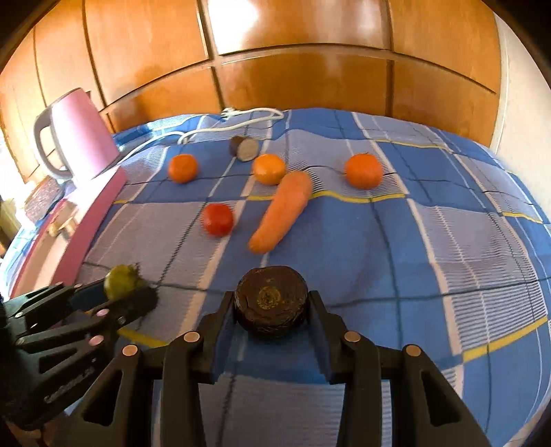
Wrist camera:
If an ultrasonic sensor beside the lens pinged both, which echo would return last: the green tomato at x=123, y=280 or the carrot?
the carrot
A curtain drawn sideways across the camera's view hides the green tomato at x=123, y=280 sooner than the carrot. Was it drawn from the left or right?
left
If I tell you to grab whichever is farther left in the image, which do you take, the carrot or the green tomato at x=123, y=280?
the green tomato
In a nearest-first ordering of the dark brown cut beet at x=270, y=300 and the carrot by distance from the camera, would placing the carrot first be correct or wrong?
wrong
